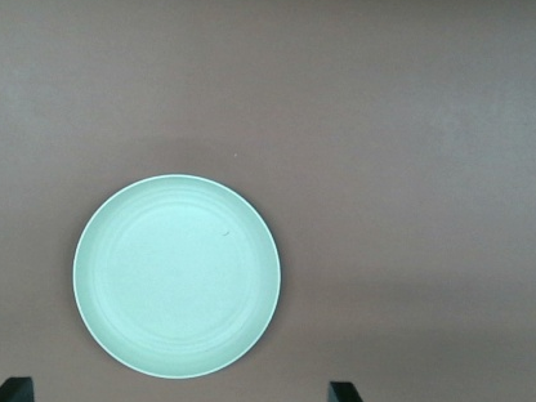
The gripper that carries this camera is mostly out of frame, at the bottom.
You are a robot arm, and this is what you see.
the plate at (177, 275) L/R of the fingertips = Left
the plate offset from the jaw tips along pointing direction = 39.4 centimeters
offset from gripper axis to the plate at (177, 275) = Left 3.2 centimeters, then down 6.0 centimeters
